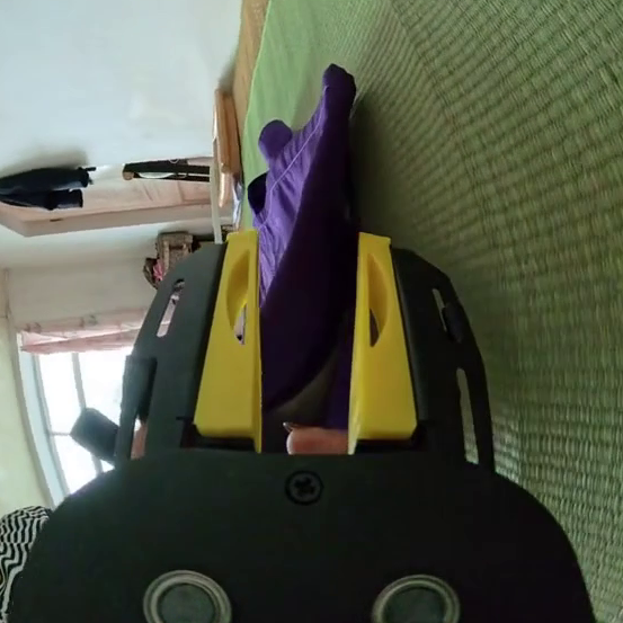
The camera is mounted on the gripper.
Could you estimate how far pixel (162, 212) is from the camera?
Approx. 2.21m

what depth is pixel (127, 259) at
Approx. 2.96m

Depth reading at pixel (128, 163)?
Approx. 1.33m

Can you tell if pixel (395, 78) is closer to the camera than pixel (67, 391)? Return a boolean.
True

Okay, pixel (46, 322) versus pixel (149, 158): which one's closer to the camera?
Pixel (149, 158)

